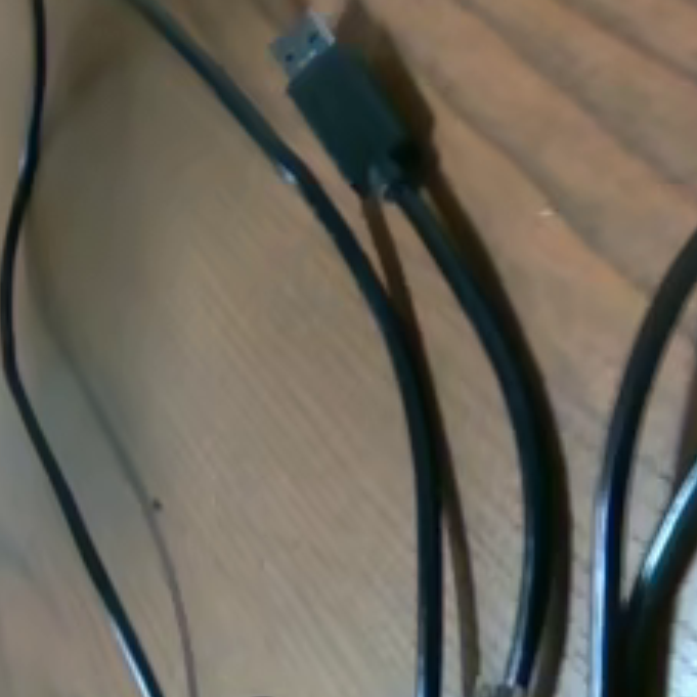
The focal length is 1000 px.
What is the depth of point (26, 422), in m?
0.339
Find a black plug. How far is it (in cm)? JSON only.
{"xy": [339, 93], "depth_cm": 18.3}
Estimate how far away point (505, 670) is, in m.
0.167
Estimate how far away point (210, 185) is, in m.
0.240
